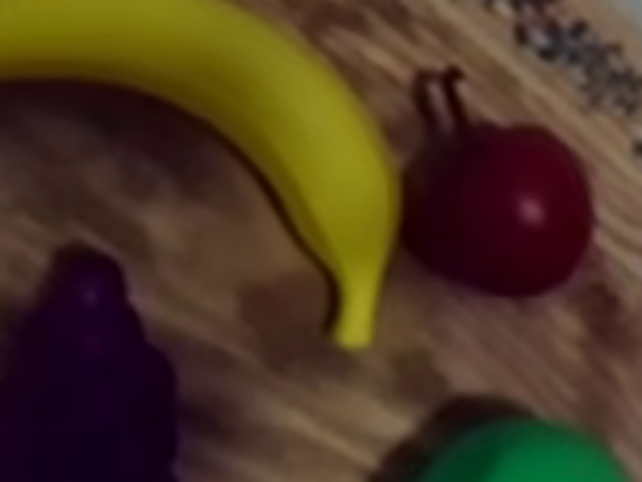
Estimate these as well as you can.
Camera-to-pixel [127, 82] range? Answer: It's 28.0 cm away.
How far does the camera sit from pixel [323, 68]? Answer: 28.2 cm or so.
Please tell me the depth of pixel [239, 233] as seen from the camera. Answer: I'd say 30.8 cm.
What's the distance between pixel [452, 301] and pixel [368, 79]? Answer: Best guess: 6.7 cm.
How far away does pixel [287, 166] sit from the point where this was shot? Answer: About 28.1 cm from the camera.
Taking depth into account, what's the distance between pixel [127, 82] and pixel [312, 295]? Answer: Best guess: 8.0 cm.
How far is pixel [239, 233] located from pixel [323, 68]? Answer: It's about 5.6 cm.
